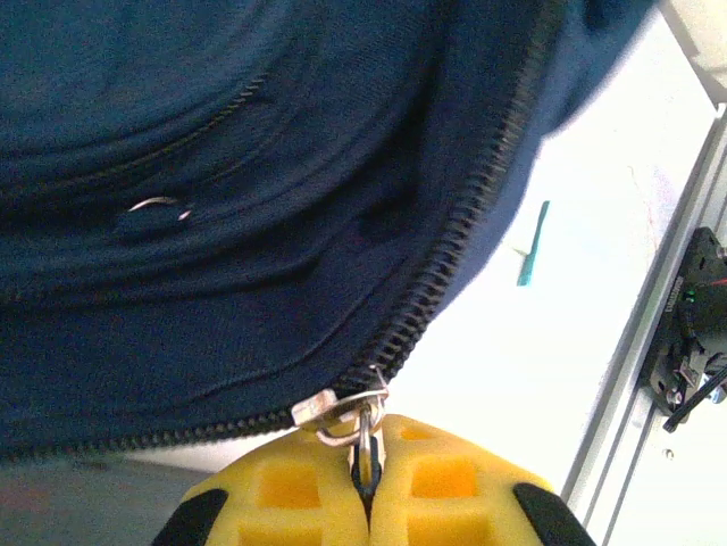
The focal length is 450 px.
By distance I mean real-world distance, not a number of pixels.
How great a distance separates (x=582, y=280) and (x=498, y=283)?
95mm

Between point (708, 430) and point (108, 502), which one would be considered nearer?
point (108, 502)

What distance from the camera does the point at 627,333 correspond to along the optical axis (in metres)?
0.389

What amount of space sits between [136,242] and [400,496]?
138 millimetres

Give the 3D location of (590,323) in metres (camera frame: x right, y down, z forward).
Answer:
(0.186, 0.042, 0.365)

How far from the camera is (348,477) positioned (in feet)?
0.225

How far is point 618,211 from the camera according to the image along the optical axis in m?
0.400

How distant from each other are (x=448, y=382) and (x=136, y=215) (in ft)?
0.683

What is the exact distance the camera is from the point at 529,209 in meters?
0.341

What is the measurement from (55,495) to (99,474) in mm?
15

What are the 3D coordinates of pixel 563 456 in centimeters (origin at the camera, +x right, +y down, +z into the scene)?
(15.1, 13.9, 33.5)

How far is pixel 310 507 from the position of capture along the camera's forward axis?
0.199ft

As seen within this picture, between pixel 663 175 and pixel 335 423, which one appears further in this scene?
pixel 663 175

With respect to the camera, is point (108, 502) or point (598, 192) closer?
point (108, 502)

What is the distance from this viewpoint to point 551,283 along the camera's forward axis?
34.7 centimetres

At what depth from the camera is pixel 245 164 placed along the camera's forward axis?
180 millimetres

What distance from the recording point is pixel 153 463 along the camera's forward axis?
18.8cm

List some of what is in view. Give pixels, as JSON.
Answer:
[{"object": "zipper", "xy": [454, 245]}]
